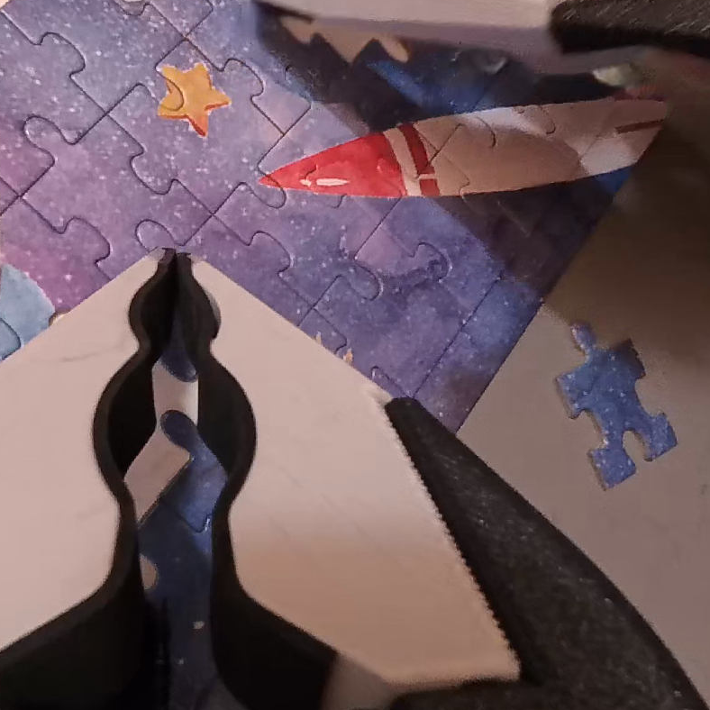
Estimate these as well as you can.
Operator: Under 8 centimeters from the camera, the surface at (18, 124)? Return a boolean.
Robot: false
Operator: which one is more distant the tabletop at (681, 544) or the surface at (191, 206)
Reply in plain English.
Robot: The tabletop at (681, 544).
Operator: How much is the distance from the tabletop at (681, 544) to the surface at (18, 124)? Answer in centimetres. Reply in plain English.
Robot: approx 19.2 centimeters
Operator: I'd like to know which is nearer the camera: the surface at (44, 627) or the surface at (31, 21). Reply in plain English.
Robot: That's the surface at (44, 627).
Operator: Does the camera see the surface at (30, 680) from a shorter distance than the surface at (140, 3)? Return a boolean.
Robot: true
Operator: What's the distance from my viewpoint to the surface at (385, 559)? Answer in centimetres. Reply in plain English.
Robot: Around 7.7 centimeters.
